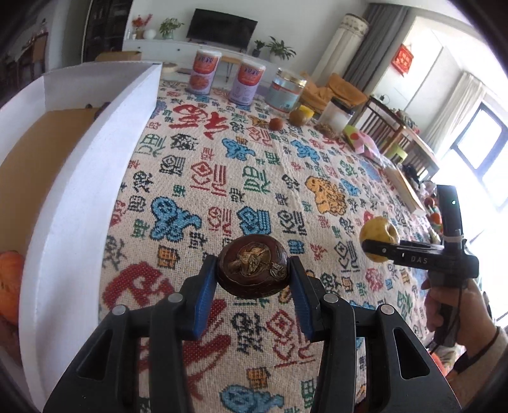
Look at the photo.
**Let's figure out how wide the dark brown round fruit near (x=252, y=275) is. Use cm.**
3.9 cm

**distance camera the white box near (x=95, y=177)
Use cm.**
12.3 cm

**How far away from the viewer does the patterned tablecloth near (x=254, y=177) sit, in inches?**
11.6 in

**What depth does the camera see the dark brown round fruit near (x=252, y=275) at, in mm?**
99 mm

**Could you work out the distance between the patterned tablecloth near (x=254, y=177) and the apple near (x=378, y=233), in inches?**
8.1 in

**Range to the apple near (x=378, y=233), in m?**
0.239 m

